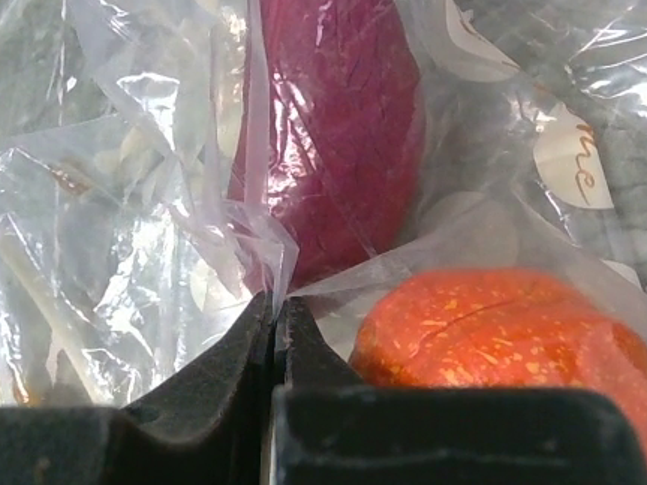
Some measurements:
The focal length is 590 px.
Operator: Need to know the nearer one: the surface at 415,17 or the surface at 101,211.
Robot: the surface at 415,17
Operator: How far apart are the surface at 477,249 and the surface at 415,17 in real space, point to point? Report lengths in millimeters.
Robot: 66 millimeters
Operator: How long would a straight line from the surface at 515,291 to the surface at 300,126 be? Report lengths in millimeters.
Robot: 58 millimeters
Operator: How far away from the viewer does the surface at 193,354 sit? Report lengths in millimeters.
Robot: 226 millimeters
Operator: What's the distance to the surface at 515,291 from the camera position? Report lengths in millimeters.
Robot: 111 millimeters
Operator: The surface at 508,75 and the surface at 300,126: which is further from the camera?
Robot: the surface at 508,75
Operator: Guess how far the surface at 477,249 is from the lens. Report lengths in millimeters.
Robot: 154 millimeters
